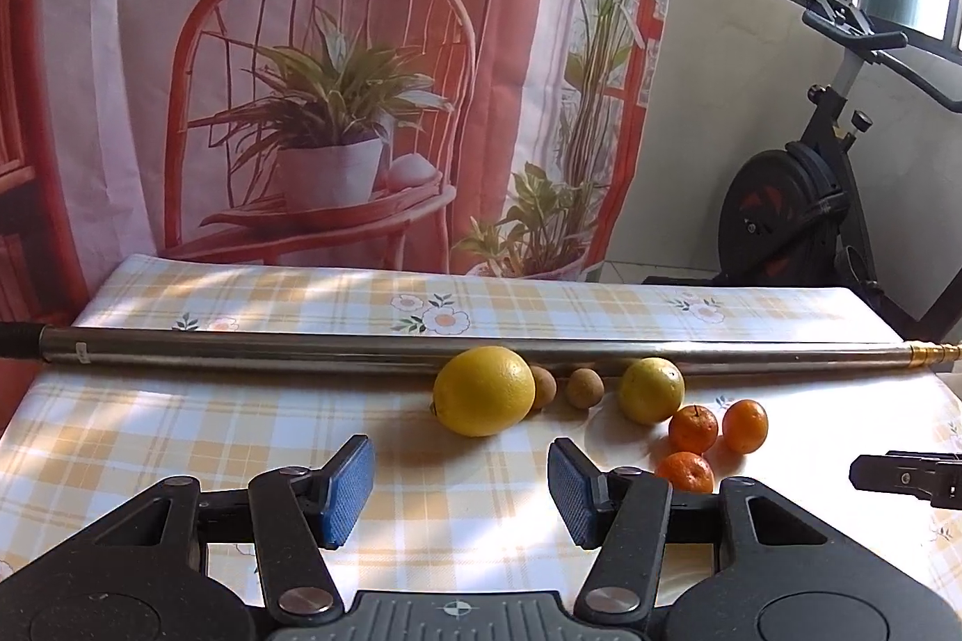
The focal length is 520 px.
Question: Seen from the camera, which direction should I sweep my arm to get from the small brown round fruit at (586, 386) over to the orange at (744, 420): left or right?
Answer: Right

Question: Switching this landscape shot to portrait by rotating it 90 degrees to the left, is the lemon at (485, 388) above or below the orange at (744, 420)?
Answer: Below

